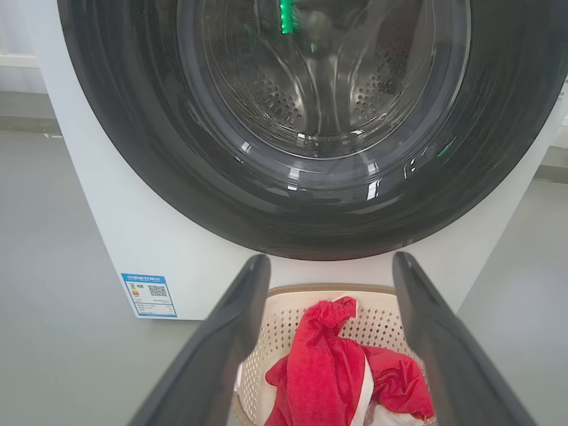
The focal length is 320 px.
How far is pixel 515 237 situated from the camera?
0.90m

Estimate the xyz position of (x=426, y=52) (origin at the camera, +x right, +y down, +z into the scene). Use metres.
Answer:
(0.159, -0.181, 0.343)

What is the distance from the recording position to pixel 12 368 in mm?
568

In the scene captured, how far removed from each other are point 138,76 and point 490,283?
0.84m

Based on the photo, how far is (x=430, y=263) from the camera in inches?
19.50

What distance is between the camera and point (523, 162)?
0.39 meters

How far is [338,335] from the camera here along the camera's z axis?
58.2 cm

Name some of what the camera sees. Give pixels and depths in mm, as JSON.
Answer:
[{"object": "blue label", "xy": [149, 296], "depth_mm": 587}, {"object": "washing machine door", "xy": [131, 147], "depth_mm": 393}]

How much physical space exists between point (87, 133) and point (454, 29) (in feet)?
1.44

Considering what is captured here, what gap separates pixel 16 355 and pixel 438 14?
81.9 centimetres

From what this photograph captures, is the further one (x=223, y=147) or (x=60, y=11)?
(x=223, y=147)

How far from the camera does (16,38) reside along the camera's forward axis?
1.34 metres

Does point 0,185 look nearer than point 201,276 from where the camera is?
No

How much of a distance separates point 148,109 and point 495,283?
833 mm

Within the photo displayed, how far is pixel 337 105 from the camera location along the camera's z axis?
1.353ft

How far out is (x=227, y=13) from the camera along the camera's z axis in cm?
36.9

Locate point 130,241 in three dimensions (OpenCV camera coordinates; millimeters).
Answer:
(-230, 44, 517)

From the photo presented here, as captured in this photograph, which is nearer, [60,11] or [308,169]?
[60,11]
